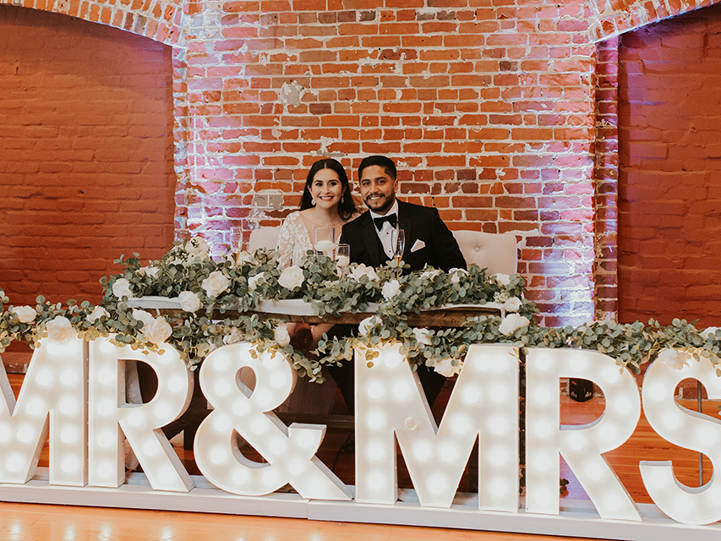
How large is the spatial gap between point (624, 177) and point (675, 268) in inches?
21.0

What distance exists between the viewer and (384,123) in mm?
3607

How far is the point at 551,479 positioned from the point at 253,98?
2.56m

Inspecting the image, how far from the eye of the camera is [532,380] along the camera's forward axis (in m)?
1.90

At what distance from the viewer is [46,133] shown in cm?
402

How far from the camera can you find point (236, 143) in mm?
3717

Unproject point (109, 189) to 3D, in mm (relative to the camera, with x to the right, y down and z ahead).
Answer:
(-1445, -465, 4008)

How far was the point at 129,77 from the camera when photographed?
13.0 ft

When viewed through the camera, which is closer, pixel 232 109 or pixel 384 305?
pixel 384 305

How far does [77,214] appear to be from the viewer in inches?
159

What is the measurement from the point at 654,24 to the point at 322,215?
6.26ft

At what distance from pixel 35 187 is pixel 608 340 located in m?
3.43

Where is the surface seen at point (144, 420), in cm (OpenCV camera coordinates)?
(-63, 44, 202)

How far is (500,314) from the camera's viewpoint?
83.0 inches

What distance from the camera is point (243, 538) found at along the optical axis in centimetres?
187

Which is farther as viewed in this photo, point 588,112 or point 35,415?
point 588,112

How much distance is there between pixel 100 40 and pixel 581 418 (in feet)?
10.7

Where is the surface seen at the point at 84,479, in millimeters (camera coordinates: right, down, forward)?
(-824, 625, 2080)

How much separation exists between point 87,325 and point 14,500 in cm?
58

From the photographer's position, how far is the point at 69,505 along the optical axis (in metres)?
2.07

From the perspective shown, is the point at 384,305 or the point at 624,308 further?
the point at 624,308
